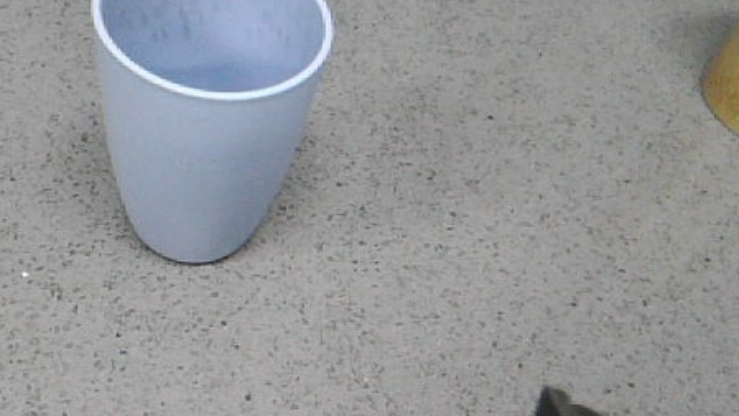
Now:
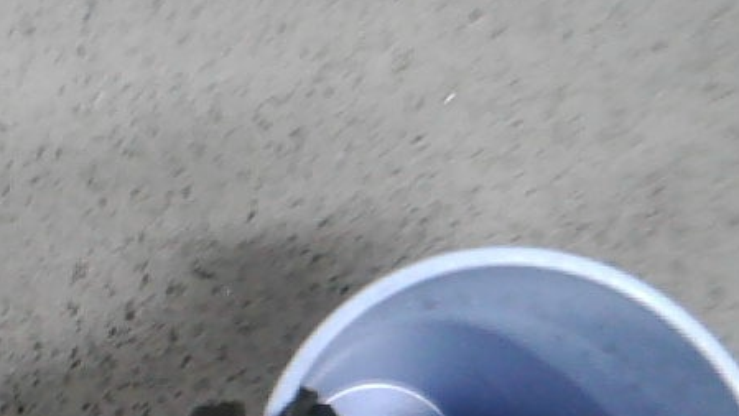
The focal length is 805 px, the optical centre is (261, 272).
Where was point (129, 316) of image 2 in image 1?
[84, 138]
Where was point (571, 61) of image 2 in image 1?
[362, 33]
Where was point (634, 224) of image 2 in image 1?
[408, 106]
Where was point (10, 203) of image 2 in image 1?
[13, 84]
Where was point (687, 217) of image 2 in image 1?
[441, 104]
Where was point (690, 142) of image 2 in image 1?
[440, 70]
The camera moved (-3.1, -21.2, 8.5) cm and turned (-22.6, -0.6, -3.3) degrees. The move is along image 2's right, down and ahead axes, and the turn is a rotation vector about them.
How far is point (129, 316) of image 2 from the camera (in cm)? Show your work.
In image 1: (84, 138)
Lens distortion: small
Without the rotation = (84, 138) rotated by (22.6, 0.6, 3.3) degrees = (84, -243)
Shift in y = -243 - 316 = -559 px
Pixels from centre = -243 - 272 = -515 px
Depth = (focal length * move down - pixels from centre * move ahead) / shift = (805 * (-21.2) - (-515) * 8.5) / (-559) = (-17066 - (-4377.5)) / (-559) = -12688.5 / (-559) = 22.7 cm
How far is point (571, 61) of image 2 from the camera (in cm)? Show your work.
In image 1: (362, 33)
Lens distortion: small
Without the rotation = (362, 33) rotated by (22.6, 0.6, 3.3) degrees = (423, -375)
Shift in y = -375 - 61 = -436 px
Pixels from centre = -375 - 272 = -647 px
Depth = (focal length * move down - pixels from centre * move ahead) / shift = (805 * (-21.2) - (-647) * 8.5) / (-436) = (-17066 - (-5499.5)) / (-436) = -11566.5 / (-436) = 26.5 cm
